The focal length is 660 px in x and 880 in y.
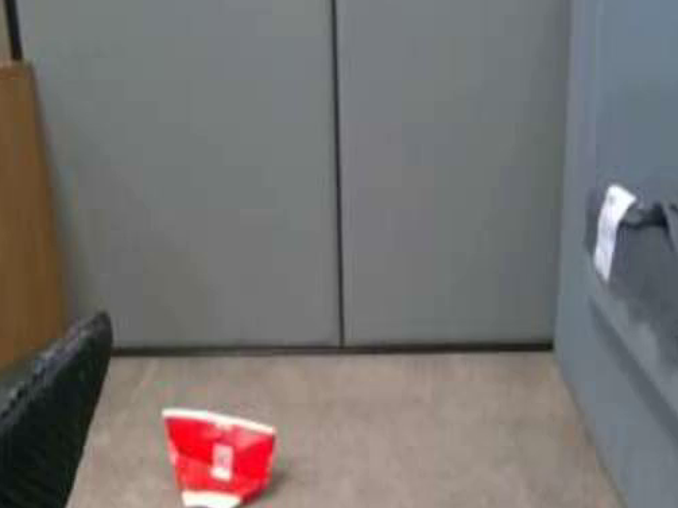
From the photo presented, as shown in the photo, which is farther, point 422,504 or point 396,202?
point 396,202

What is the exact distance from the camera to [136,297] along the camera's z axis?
135.9 centimetres

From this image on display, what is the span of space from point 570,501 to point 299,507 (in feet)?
1.24

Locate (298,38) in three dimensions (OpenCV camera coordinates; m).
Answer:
(-0.073, -0.290, 1.203)

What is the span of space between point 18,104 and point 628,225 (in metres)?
1.01

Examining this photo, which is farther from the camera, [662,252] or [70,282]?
[70,282]

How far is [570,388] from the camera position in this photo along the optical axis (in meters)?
1.08

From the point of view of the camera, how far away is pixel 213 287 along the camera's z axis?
134.4cm

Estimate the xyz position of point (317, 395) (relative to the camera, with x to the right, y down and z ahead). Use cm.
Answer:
(-3.9, 19.1, 118.4)

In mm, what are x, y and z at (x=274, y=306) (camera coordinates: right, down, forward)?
(-132, 80, 1347)

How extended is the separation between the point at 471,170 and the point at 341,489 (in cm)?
53.0

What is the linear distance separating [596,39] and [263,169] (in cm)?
60.6

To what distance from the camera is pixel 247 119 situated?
1247 millimetres

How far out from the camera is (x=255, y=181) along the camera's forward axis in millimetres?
1279

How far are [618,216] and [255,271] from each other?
0.72 m

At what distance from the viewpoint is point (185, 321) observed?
1366 millimetres

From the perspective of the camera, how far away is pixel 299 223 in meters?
1.29

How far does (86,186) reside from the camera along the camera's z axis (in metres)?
1.30

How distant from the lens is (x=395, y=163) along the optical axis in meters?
1.25

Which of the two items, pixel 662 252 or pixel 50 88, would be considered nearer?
pixel 662 252

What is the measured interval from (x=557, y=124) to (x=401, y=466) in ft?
1.82
